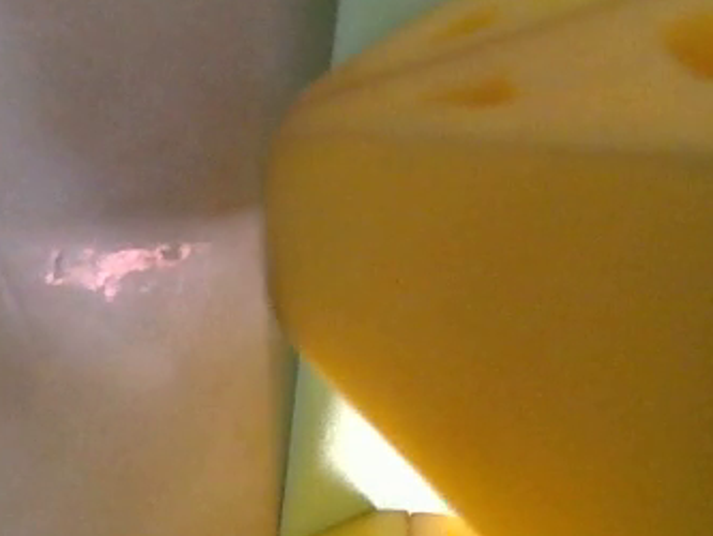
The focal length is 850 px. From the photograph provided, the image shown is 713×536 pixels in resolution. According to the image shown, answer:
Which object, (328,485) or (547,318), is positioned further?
(328,485)

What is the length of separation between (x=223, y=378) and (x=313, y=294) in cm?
2.2

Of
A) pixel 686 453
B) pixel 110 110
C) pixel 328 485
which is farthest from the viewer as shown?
pixel 328 485

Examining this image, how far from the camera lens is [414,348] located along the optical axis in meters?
0.046

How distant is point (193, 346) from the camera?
6.7 centimetres

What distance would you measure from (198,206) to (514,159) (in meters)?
0.033

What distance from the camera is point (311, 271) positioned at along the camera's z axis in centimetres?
5.1

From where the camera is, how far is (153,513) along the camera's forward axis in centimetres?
6.9

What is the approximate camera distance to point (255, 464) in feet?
0.249

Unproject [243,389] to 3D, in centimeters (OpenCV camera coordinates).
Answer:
(-1.0, 1.0, 7.2)

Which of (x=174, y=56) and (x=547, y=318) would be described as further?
(x=174, y=56)

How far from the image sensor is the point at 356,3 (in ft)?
0.219

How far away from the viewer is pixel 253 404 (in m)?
0.074

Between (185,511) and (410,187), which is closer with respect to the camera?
(410,187)

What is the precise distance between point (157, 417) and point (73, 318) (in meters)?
0.012

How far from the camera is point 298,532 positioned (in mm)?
83

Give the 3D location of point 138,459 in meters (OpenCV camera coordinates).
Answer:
(-0.017, 0.015, 0.066)

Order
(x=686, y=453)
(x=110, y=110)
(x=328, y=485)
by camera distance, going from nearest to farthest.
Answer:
(x=686, y=453) → (x=110, y=110) → (x=328, y=485)

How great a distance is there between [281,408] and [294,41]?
0.032 meters

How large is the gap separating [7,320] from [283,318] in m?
0.018

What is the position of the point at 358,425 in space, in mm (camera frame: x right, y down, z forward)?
(0, 16, 84)

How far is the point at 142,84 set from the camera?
0.186 feet
